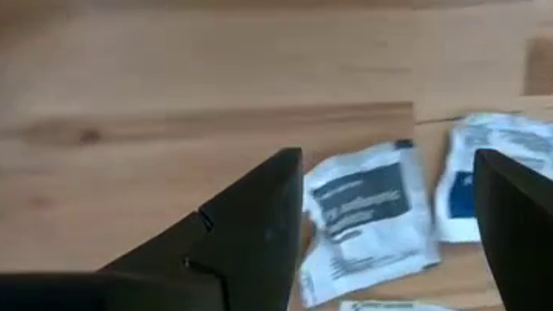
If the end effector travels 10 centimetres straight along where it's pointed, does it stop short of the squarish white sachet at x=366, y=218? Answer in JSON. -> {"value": false}
